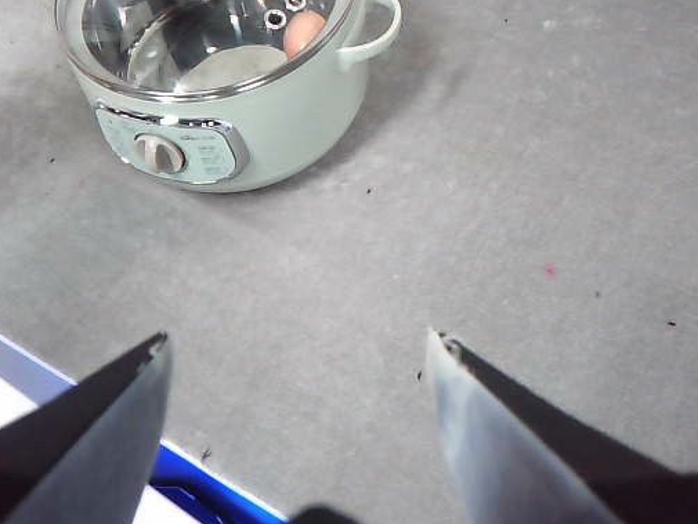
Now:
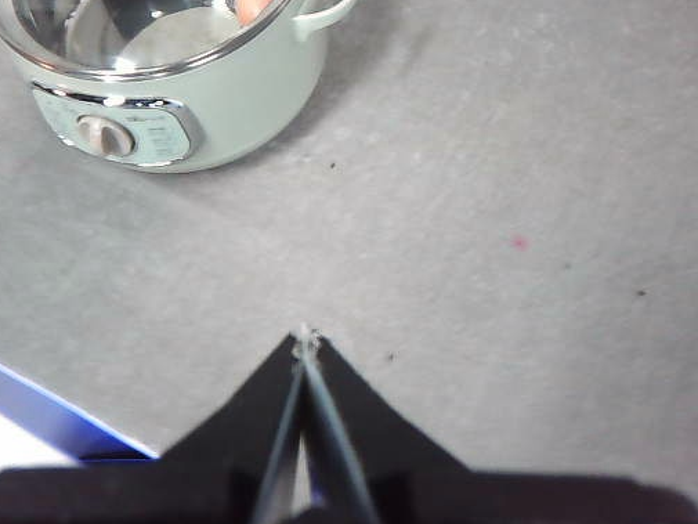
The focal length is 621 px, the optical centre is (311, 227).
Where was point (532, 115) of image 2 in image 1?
[565, 149]
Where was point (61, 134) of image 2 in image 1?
[119, 152]
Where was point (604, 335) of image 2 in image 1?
[634, 363]
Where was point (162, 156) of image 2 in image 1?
[209, 174]
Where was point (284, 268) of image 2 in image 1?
[319, 286]
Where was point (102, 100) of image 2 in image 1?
[159, 119]
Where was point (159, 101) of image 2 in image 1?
[210, 122]
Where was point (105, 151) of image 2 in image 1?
[158, 167]
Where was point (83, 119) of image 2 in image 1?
[140, 137]
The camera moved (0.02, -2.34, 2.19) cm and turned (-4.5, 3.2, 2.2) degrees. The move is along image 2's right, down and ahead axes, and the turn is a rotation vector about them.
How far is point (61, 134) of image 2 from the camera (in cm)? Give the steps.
Same point in image 1: (119, 152)
Lens distortion: small
With the camera's turn undone = (119, 152) rotated by (4.5, -3.2, -2.2) degrees = (74, 108)
Shift in y = 108 - 134 = -26 px
Pixels from centre = 108 - 227 = -119 px
Depth = (focal length · move down - pixels from centre · move ahead) / shift = (621 · (-2.34) - (-119) · 2.19) / (-26) = (-1453.14 - (-260.61)) / (-26) = -1192.53 / (-26) = 45.9 cm
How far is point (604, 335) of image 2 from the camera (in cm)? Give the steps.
Same point in image 1: (634, 363)
Lens distortion: small
With the camera's turn undone = (634, 363) rotated by (4.5, -3.2, -2.2) degrees = (591, 298)
Shift in y = 298 - 335 = -37 px
Pixels from centre = 298 - 227 = 71 px
Depth = (focal length · move down - pixels from centre · move ahead) / shift = (621 · (-2.34) - 71 · 2.19) / (-37) = (-1453.14 - 155.49) / (-37) = -1608.63 / (-37) = 43.5 cm
